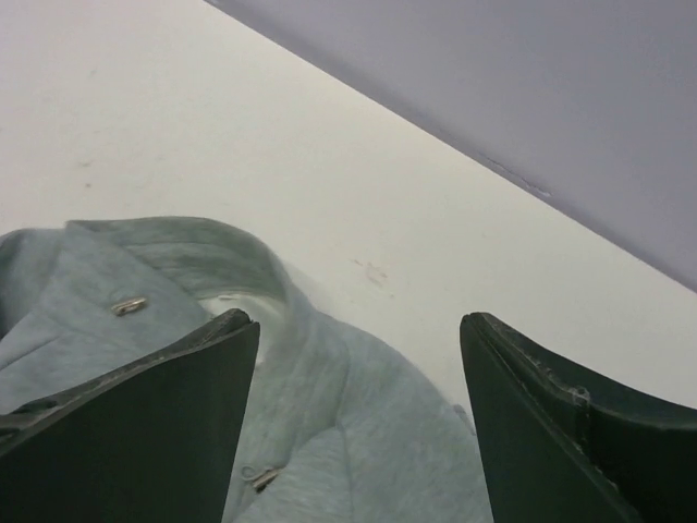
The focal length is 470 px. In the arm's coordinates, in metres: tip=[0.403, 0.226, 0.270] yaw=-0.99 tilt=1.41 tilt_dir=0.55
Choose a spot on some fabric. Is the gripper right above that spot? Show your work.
Fabric: at (15, 331)
Going straight down, the gripper lands at: (319, 435)
Gap right in the picture ≈ -0.215 m
Gap up in the picture ≈ 0.064 m
Picture right, in the arm's axes = (cos(yaw), sin(yaw)) = (cos(-0.99), sin(-0.99)) = (0.549, -0.836)
Picture up, in the arm's axes = (-sin(yaw), cos(yaw)) = (0.836, 0.549)
Move = gap right × picture right + gap up × picture up = -0.215 × (0.549, -0.836) + 0.064 × (0.836, 0.549) = (-0.065, 0.215) m
Target = tip + move = (0.403, 0.226) + (-0.065, 0.215) = (0.338, 0.441) m
Length of the move = √((-0.065)² + 0.215²) = 0.225 m
Lined up (within 0.02 m)? 0.225 ≥ 0.02, so no
